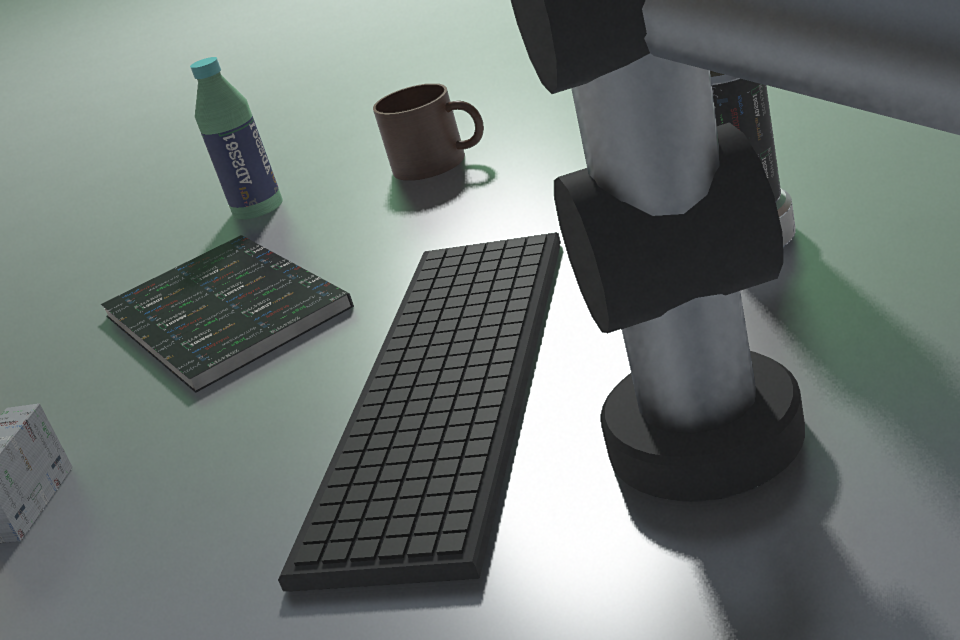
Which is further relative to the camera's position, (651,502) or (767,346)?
(767,346)

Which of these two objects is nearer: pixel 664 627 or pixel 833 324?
pixel 664 627

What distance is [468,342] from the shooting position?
931 millimetres

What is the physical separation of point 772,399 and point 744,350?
4.2 centimetres

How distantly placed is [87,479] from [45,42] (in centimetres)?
182.7

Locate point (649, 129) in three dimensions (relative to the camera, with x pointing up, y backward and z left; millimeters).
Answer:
(100, -623, -89)

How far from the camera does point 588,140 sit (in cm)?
65.0

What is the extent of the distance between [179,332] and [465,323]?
0.290 metres

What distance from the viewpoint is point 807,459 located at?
736 millimetres

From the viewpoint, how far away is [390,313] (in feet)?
3.425

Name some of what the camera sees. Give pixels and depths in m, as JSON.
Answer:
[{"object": "keyboard", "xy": [431, 425], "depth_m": 0.842}, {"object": "bottle", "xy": [234, 144], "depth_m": 1.283}]

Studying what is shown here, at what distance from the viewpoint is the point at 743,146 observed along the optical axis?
667 millimetres

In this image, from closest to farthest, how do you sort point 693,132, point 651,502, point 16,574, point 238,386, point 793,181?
point 693,132
point 651,502
point 16,574
point 238,386
point 793,181

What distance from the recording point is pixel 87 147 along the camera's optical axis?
1735 mm

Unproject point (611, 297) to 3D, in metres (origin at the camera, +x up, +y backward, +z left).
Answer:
(0.013, -0.660, -0.073)

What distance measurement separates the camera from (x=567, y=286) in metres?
1.006

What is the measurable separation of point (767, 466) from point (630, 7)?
0.298 m

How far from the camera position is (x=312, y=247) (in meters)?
1.213
